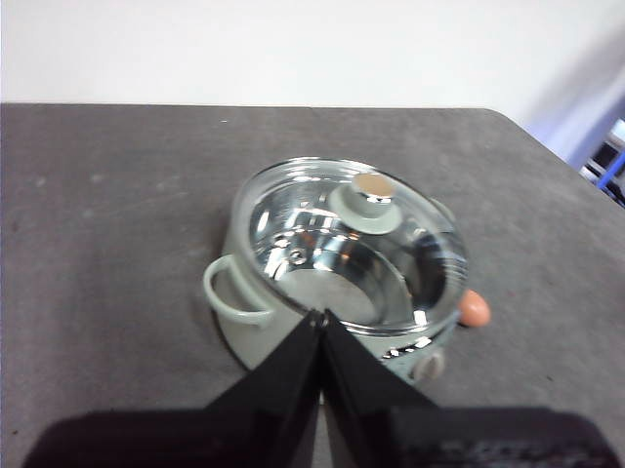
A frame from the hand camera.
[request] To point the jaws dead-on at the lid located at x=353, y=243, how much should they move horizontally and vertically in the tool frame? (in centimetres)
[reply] To center the lid located at x=353, y=243 on the tool axis, the gripper moves 4.0 centimetres to the right and 12.3 centimetres down.
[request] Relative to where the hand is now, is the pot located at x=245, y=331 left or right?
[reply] With the gripper as reference, the pot located at x=245, y=331 sits to the left.
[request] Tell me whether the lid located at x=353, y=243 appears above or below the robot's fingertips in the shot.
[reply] In the shot, the lid located at x=353, y=243 is above the robot's fingertips.
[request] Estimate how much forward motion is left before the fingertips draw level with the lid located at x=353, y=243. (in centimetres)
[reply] Counting only the direction the gripper points, the lid located at x=353, y=243 is ahead of the jaw tips by 37.7 centimetres.
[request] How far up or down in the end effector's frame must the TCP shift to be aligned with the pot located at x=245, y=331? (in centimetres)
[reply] The up/down move of the end effector in its own frame that lines it up with the pot located at x=245, y=331 is 14.3 centimetres down.
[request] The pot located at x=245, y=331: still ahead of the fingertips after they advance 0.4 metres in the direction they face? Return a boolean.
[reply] False
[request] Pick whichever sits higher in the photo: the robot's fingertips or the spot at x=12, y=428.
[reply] The robot's fingertips are higher in the photo.
